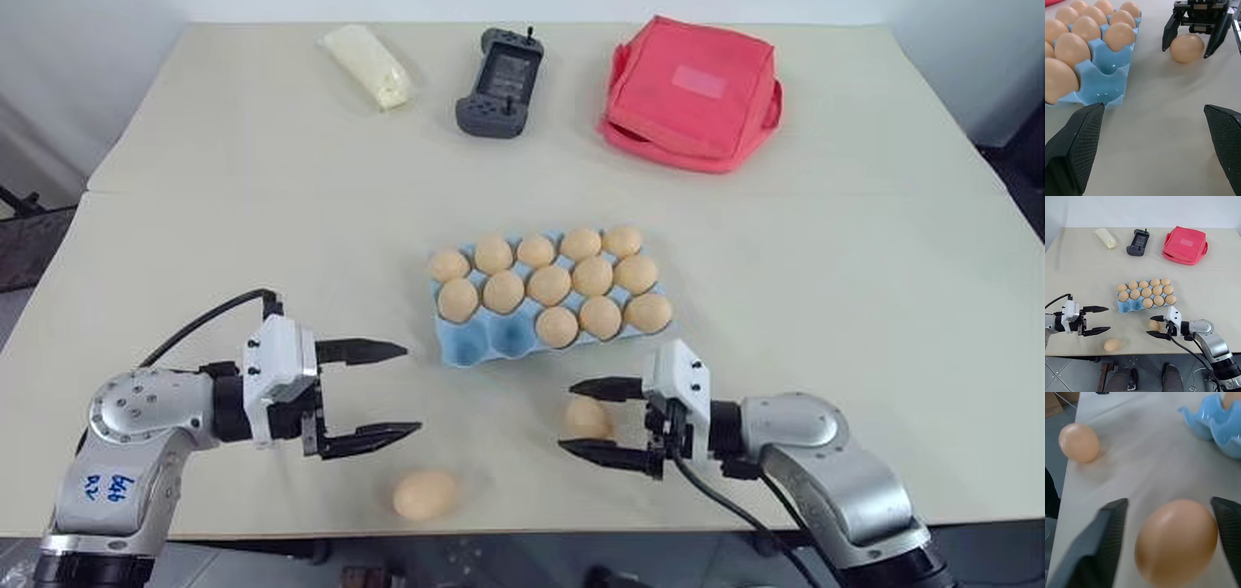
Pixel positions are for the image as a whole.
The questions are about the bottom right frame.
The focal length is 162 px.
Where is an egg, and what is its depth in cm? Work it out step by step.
Pixel: (1176, 541)
Edges: (1140, 574), (1211, 514)
Size in the image = √((1211 - 1140)² + (574 - 514)²) = 93 px
Physical size ≈ 4.6 cm
Distance from the camera = focal length × physical size / size in the image = 162 × 4.6 / 93 = 8.0 cm
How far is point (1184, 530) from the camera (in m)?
0.08
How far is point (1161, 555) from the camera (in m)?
0.07
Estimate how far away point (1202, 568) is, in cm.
7.8
